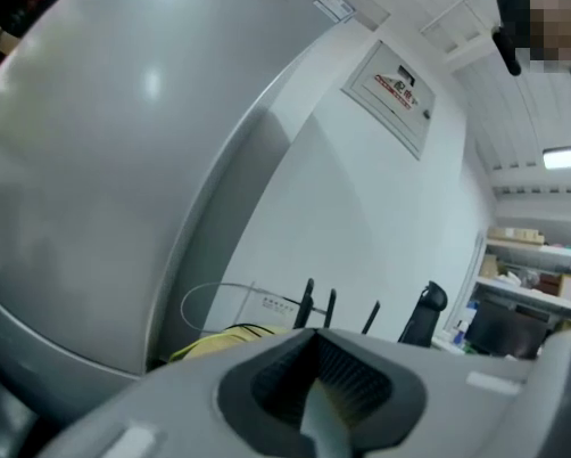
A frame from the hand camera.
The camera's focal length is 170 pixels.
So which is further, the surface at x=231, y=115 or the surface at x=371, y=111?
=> That's the surface at x=371, y=111.
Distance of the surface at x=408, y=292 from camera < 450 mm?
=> Nope.
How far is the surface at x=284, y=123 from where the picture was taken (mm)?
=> Its depth is about 682 mm.
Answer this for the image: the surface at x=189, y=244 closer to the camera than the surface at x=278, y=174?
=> Nope.
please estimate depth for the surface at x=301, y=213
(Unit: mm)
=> Roughly 532 mm.
